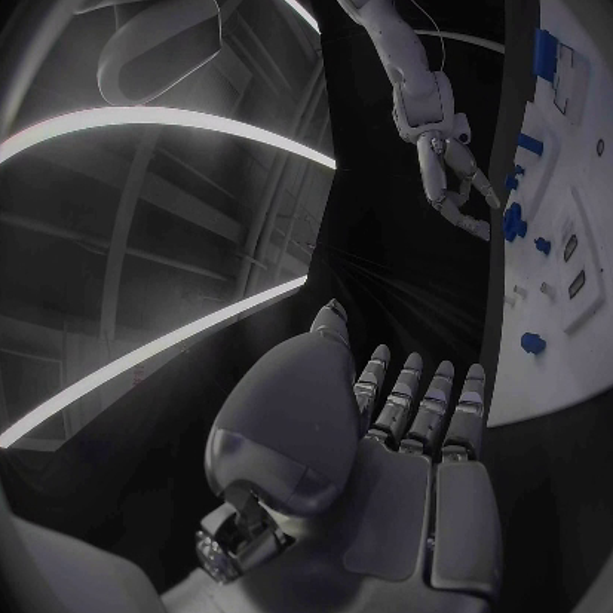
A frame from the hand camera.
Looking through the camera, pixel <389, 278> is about 46.5 inches away.
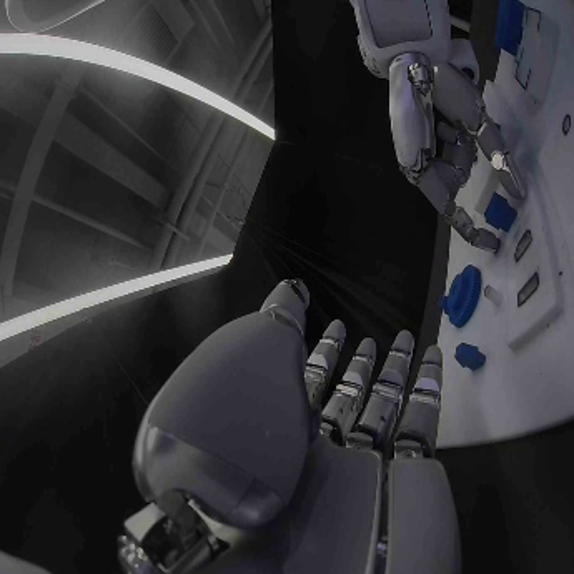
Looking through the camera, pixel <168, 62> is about 65.7 inches away.
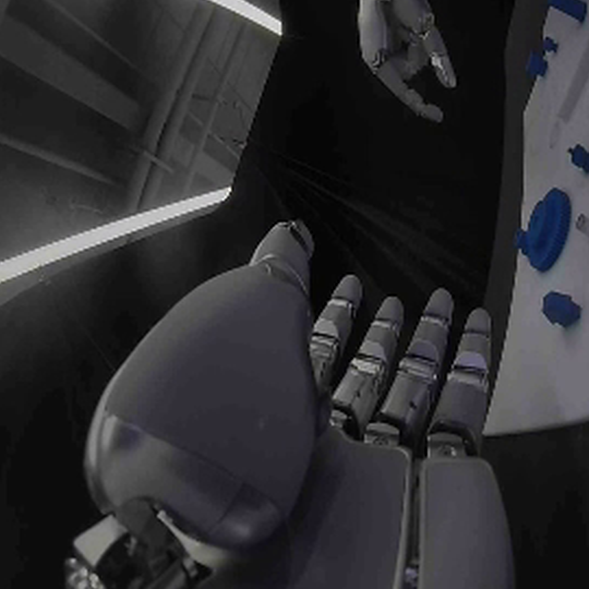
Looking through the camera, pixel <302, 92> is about 54.8 inches away.
